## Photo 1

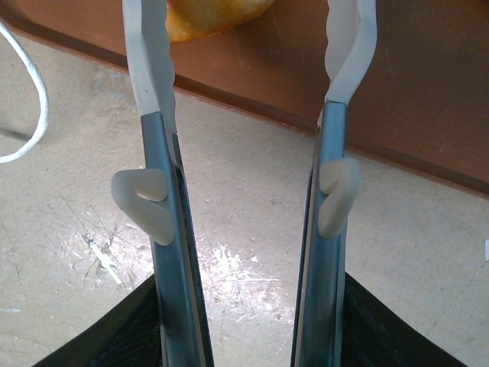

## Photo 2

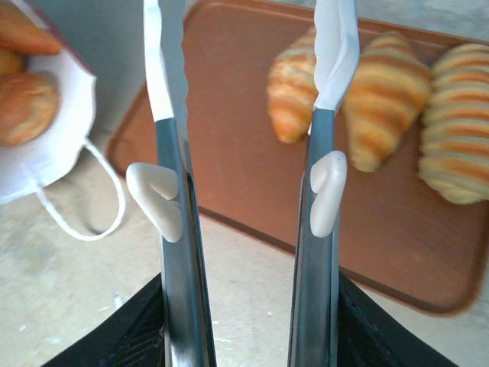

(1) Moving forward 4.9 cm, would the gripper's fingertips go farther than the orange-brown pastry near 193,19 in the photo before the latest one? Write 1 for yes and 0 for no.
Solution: 0
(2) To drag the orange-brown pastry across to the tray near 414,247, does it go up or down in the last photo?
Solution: down
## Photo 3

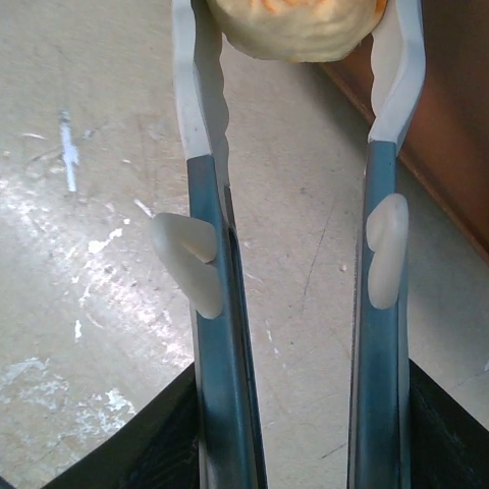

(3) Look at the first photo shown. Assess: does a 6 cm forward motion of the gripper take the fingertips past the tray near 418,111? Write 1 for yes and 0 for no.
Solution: 0
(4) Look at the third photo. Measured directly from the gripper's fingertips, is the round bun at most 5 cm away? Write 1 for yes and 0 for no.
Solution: 0
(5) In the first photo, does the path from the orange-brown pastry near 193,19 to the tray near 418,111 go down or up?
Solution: down
